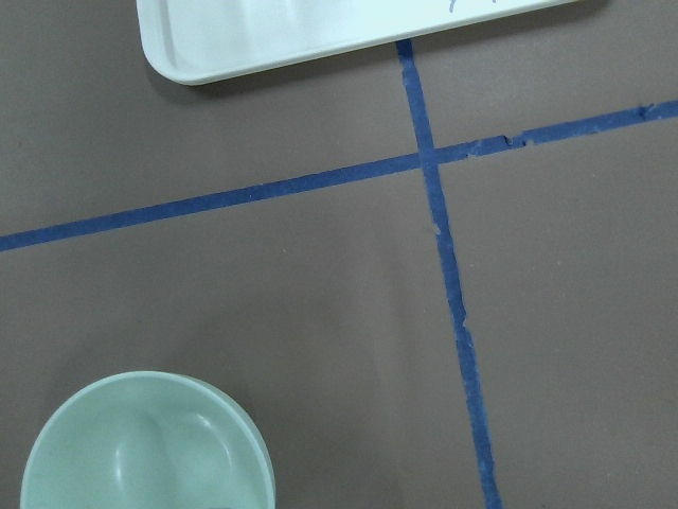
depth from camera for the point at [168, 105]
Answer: 32.4 cm
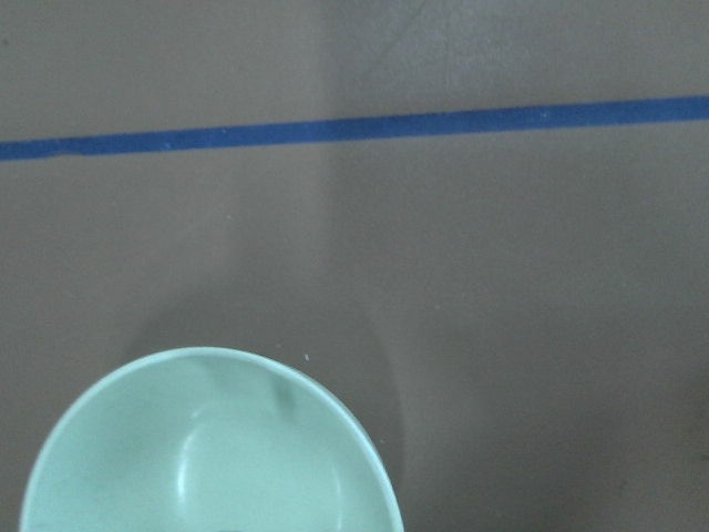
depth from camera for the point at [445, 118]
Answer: 22.0 cm
